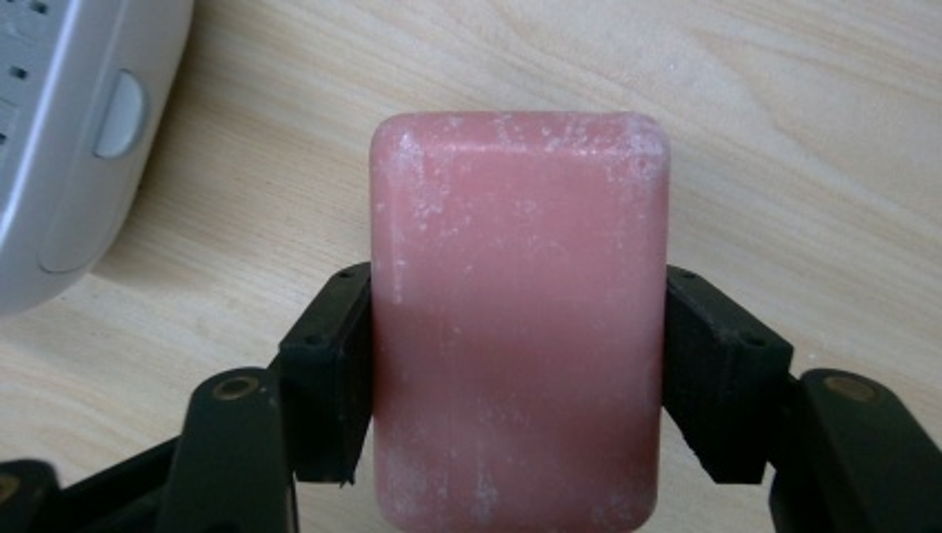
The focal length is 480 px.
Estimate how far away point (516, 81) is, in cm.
14.4
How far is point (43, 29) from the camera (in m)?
0.09
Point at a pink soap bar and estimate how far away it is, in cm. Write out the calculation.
Pixel: (520, 194)
Endpoints: (374, 323), (660, 323)
Size in pixels = 660 - 374 = 286 px
True size ~ 4.9 cm
Depth = focal length * true size / size in pixels = 480 * 4.9 / 286 = 8.2 cm
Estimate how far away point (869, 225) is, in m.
0.14
